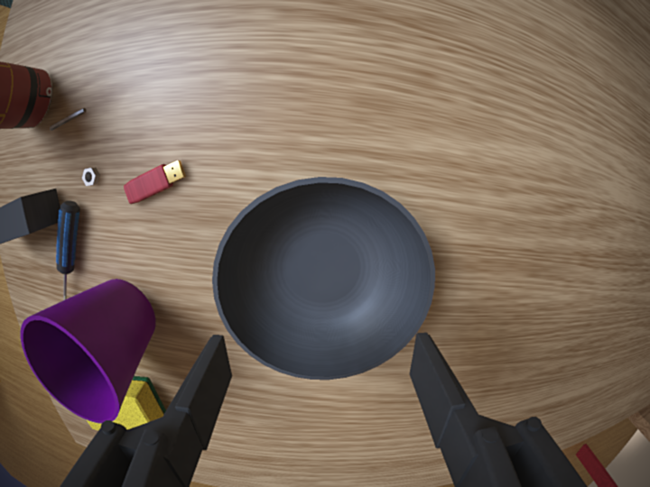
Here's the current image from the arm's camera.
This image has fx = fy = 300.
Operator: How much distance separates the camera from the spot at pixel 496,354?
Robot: About 24.6 centimeters from the camera.
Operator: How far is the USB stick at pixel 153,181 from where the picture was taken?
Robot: About 18.0 centimeters from the camera.
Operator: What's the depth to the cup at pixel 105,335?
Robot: Estimated at 14.6 centimeters.
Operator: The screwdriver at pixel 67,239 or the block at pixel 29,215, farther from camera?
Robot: The screwdriver is more distant.
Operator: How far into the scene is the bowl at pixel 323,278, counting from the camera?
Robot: Estimated at 21.0 centimeters.
